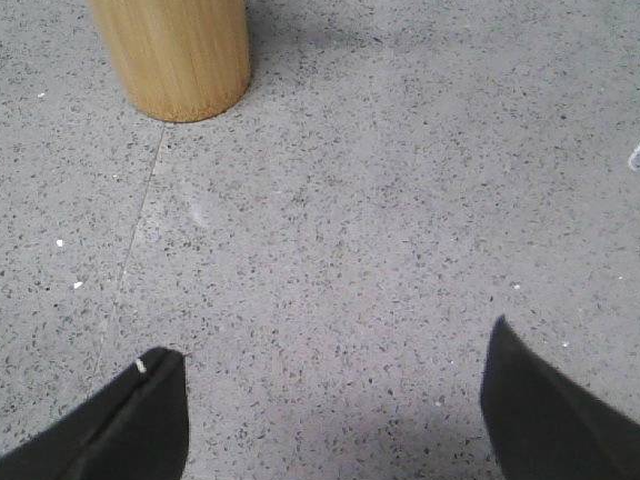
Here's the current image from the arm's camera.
At what distance from the camera does the spot at [176, 211] appear? Round it. Answer in a sentence.
The range from the camera to the spot at [176, 211] is 30 centimeters.
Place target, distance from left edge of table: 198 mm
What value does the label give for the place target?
The label gives 198 mm for the place target.
Estimate depth: the bamboo cylinder at pixel [169, 45]. Round it. Answer in a sentence.
From the lens, the bamboo cylinder at pixel [169, 45] is about 28 centimeters away.
What's the range from the camera to the tabletop at pixel [136, 235]? Round it. Answer in a sentence.
Seen from the camera, the tabletop at pixel [136, 235] lies at a depth of 29 centimeters.
Between the tabletop at pixel [136, 235] and the bamboo cylinder at pixel [169, 45], how far is it? Round it. Answer in a sentence.
The real-world distance between the bamboo cylinder at pixel [169, 45] and the tabletop at pixel [136, 235] is approximately 10 centimeters.
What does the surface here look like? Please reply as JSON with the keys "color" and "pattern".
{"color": "grey", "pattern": "dark speckles"}
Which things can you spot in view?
I can see a tan wooden-looking cylinder, two dark gripper fingers, and a bit of something white at the right edge.
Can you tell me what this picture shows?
A close view of a speckled grey surface with a light wooden-looking cylinder near the top left and two dark gripper fingers poking in at the bottom corners.
